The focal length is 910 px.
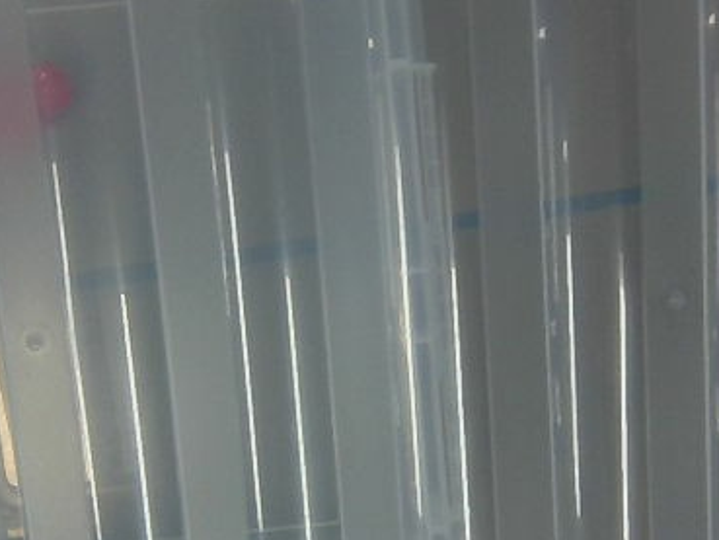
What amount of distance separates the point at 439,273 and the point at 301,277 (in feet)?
0.171

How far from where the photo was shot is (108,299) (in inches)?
13.59

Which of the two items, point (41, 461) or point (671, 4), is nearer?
point (671, 4)

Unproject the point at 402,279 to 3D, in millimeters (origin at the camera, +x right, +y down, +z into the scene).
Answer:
(16, 4, 343)

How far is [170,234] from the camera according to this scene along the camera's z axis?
34.2cm

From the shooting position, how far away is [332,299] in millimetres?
344

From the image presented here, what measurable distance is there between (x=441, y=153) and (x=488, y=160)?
1.8cm

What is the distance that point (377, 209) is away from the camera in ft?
1.117

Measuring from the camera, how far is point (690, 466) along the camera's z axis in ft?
1.136

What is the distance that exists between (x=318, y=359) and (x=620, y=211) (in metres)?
0.127

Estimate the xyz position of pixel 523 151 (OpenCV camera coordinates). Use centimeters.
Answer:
(6.1, -4.4, 33.5)

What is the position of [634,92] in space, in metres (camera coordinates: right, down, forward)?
(0.101, -0.065, 0.332)

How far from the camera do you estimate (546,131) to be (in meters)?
0.334

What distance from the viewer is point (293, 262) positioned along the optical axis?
34.3cm

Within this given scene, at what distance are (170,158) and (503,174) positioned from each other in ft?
0.403

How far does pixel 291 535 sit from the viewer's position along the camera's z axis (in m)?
0.355

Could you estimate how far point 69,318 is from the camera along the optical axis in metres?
0.346

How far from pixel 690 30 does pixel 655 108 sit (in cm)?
3.0

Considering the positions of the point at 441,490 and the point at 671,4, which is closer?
the point at 671,4

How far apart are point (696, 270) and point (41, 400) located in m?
0.254
